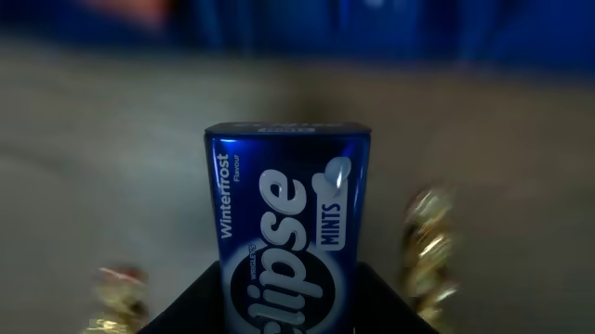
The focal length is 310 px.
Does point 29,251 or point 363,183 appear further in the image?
point 29,251

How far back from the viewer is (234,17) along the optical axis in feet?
0.498

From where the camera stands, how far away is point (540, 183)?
177 mm

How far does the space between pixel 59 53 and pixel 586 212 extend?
30.7 centimetres

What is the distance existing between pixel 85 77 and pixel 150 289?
0.387 ft

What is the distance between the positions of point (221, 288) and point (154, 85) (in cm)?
12.6

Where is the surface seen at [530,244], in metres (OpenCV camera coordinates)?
(0.139, 0.044, 0.179)

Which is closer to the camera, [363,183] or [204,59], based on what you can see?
[363,183]

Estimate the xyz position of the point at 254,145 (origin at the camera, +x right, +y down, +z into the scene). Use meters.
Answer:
(-0.009, -0.005, 0.065)

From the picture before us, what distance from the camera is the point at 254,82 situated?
162 mm

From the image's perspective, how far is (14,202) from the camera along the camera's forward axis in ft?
0.519

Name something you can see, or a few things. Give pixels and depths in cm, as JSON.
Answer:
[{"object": "blue mint tin", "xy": [290, 223], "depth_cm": 6.7}]

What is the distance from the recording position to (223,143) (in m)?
0.066

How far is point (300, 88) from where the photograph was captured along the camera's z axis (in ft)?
0.538

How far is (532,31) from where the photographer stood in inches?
6.45

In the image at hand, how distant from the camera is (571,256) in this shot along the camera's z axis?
0.595 feet

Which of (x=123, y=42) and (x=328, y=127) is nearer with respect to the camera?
(x=328, y=127)

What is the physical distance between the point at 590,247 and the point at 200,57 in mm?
251
